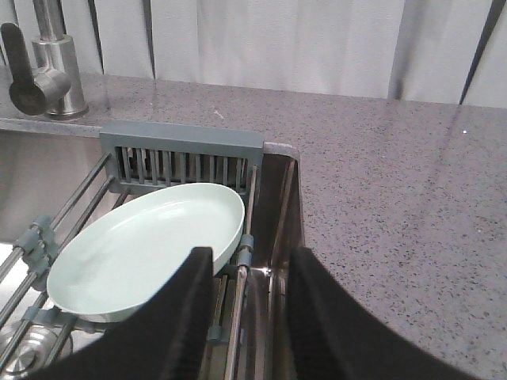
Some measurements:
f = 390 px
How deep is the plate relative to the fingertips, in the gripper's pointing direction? 211 millimeters
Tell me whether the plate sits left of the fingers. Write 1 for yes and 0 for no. 1
